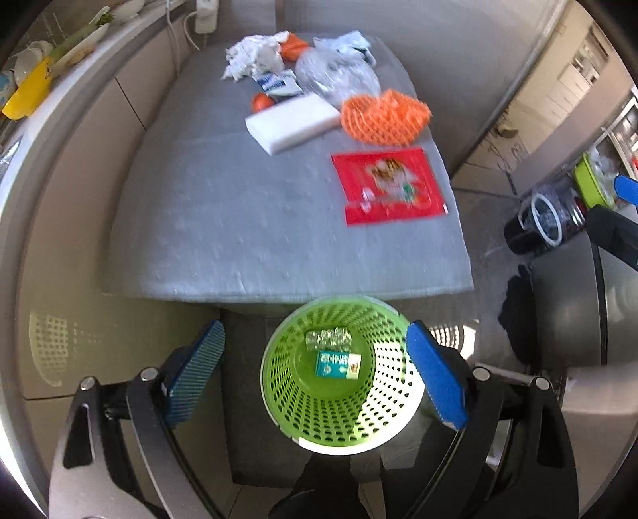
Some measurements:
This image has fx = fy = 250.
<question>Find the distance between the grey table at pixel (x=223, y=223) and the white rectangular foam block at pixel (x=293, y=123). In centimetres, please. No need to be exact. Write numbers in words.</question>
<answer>Fourteen centimetres.</answer>
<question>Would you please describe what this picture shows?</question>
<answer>A two-jawed gripper with blue pads is held over a green perforated basket with a small blue box and a clear wrapped item inside, beside a grey-covered table holding a red packet, a white block, an orange net bundle and crumpled plastic.</answer>
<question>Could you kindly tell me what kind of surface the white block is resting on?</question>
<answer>A grey covered tabletop</answer>
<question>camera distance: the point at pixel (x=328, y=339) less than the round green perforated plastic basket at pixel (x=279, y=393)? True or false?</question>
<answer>False.</answer>
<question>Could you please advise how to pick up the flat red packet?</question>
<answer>Pinch it gently by an edge</answer>
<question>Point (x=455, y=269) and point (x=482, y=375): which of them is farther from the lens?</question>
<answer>Point (x=455, y=269).</answer>
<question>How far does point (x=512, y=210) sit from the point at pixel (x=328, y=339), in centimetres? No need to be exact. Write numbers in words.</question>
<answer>One hundred thirty-five centimetres.</answer>
